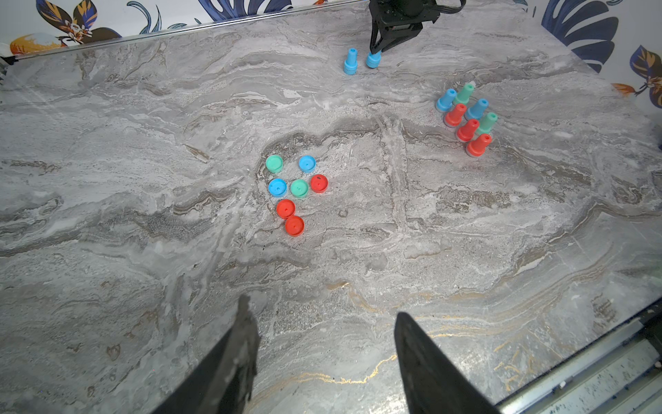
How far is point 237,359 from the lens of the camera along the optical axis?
71mm

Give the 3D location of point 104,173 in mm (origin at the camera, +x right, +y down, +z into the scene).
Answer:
(-324, -30, 339)

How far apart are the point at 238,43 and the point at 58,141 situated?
0.34 meters

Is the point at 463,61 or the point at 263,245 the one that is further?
the point at 463,61

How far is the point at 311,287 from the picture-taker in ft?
0.95

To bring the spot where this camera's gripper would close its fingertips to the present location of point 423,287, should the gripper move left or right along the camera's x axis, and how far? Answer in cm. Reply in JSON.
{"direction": "right", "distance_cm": 12.5}

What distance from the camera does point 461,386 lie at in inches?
2.44

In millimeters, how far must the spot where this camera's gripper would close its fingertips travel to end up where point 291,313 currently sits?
203

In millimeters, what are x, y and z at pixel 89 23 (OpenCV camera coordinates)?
(-464, -313, 452)

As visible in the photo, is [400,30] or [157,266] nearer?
[157,266]

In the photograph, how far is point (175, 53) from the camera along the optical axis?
454 millimetres

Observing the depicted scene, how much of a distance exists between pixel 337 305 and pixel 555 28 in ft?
2.72

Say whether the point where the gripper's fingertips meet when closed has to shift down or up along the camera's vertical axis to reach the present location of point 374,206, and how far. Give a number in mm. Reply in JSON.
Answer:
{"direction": "up", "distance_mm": 35}

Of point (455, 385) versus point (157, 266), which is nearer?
point (455, 385)

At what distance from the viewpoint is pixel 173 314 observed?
0.27m

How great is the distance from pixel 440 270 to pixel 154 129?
475mm

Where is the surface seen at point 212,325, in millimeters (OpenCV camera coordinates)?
(-131, 140, 267)

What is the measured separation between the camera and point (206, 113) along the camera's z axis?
0.40 metres

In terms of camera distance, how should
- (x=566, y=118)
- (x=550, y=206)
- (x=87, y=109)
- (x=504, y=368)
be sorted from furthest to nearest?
(x=566, y=118), (x=87, y=109), (x=550, y=206), (x=504, y=368)

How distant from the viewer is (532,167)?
0.38 m

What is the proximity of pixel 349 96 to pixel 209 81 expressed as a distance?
25.9 centimetres

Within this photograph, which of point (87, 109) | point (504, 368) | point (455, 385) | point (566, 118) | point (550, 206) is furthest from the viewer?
point (566, 118)

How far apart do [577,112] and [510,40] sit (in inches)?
8.16

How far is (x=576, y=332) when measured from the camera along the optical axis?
0.932 ft

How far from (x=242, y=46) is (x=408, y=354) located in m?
0.55

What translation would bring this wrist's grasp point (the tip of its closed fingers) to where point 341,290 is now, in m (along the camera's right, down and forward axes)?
(0.020, 0.061, 0.195)

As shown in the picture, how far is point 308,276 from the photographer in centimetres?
29.4
